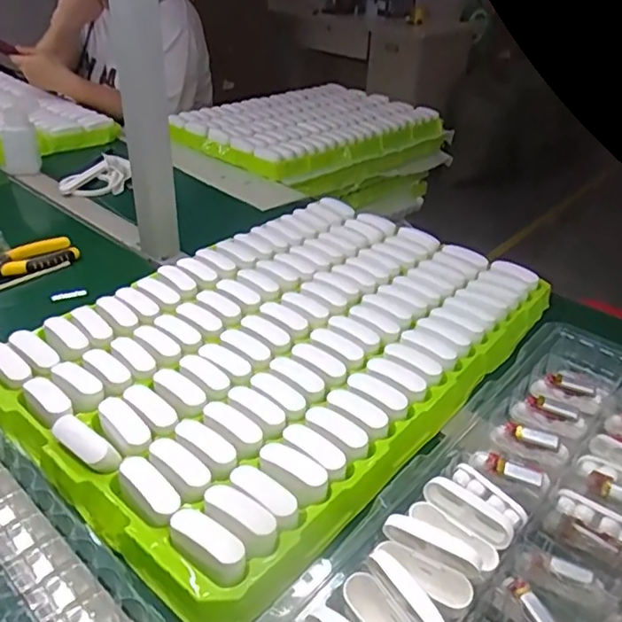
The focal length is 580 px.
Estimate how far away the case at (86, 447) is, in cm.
48.7
